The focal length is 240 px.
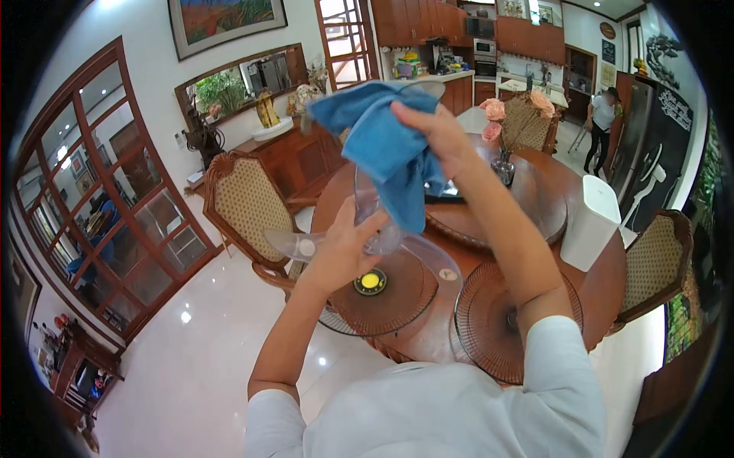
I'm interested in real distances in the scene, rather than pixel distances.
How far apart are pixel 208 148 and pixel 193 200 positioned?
62.7 centimetres

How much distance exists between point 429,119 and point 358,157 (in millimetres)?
87

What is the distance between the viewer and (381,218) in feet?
0.91

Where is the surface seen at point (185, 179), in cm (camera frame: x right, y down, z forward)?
(-164.6, -45.9, 158.5)

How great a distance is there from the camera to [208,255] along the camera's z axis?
2036 mm

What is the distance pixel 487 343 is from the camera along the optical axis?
563 mm

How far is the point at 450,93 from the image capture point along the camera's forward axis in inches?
135.32

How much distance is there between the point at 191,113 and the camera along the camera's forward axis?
1270mm

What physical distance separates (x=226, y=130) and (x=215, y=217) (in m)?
1.31

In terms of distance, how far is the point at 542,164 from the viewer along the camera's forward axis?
3.731 feet

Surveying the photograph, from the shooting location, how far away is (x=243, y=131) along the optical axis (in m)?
1.85

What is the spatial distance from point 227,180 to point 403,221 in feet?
3.35

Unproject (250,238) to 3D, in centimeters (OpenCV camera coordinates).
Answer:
(-58.2, 3.5, 104.7)

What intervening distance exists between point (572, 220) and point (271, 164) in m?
2.07

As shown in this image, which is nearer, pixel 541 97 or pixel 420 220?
pixel 420 220

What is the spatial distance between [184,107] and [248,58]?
0.81 meters

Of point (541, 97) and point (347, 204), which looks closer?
point (347, 204)

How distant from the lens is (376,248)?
324 millimetres

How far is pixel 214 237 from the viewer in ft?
6.86

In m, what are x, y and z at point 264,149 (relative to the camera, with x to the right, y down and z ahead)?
(-0.909, -0.705, 1.799)
